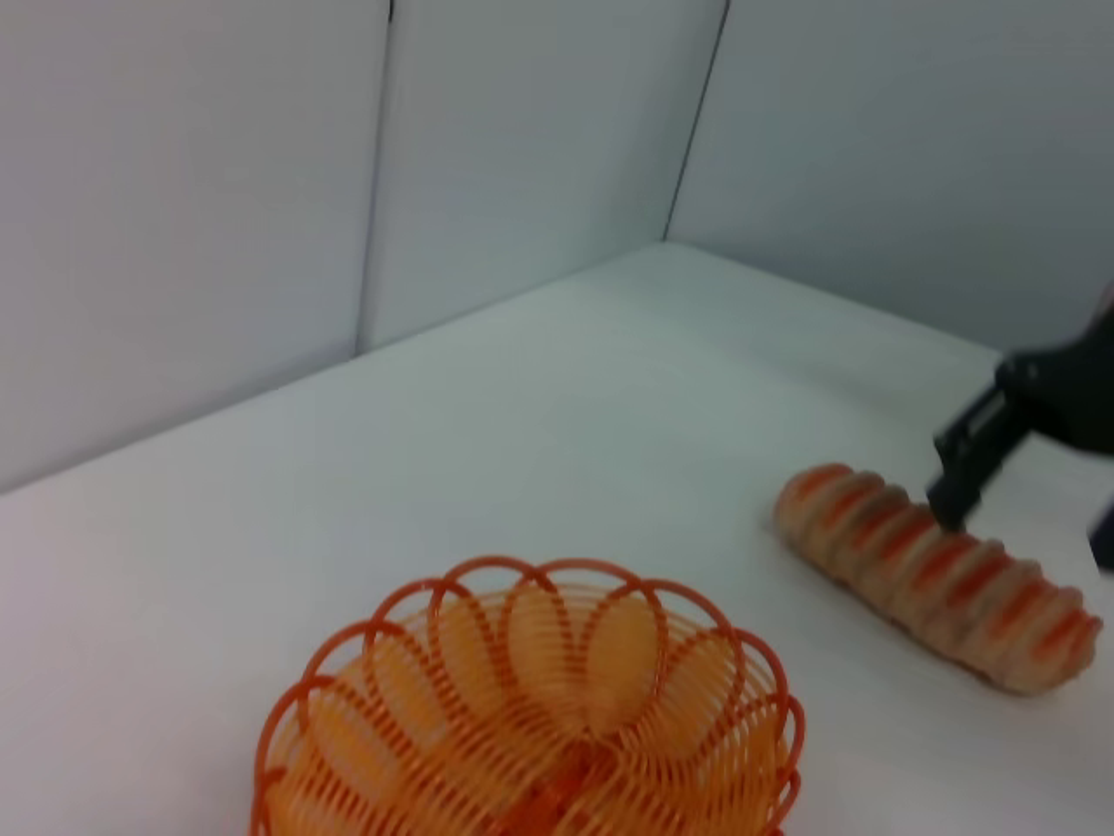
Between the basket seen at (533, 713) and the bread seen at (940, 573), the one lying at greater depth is the bread.
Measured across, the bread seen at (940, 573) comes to 4.7 cm.
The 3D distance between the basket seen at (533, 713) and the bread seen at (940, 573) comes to 18.2 cm.
